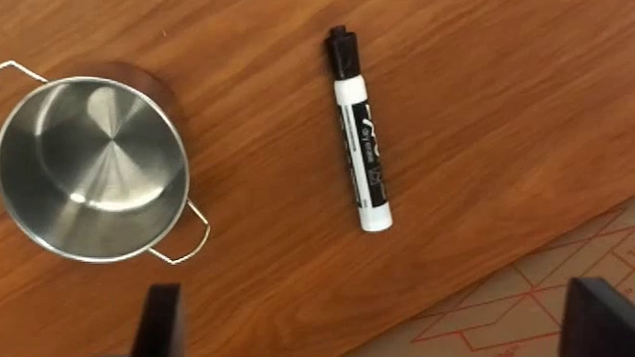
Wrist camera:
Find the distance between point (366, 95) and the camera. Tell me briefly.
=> The depth is 418 mm.
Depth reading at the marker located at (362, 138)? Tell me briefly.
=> Approximately 415 mm.
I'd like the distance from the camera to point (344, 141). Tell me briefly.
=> Point (344, 141) sits about 419 mm away.
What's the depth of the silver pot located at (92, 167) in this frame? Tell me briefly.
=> I'd estimate 408 mm.
